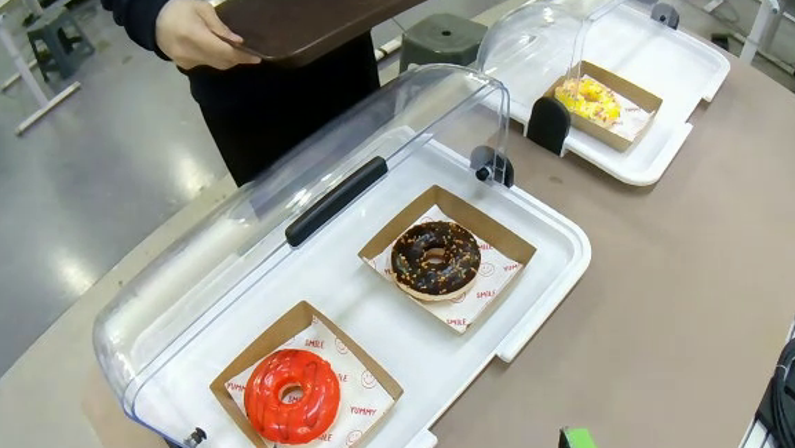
[request] To pick up the chocolate donut at (x=436, y=255), how wide is it across? Round it.
[reply] about 9 cm
[request] Is the chocolate donut at (x=436, y=255) nearer to the camera than the red donut at (x=290, y=422), or the other way round?
[reply] the red donut
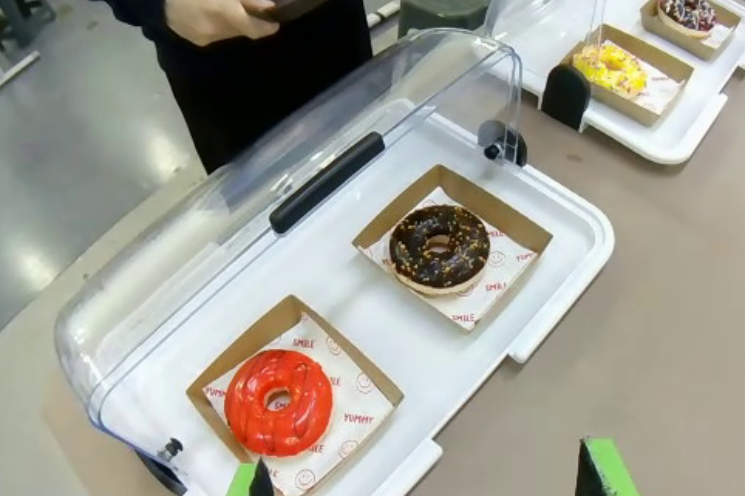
[request] Is the red donut at (x=277, y=373) nearer to the camera than the yellow donut at (x=606, y=67), or the other way round?
[reply] the red donut
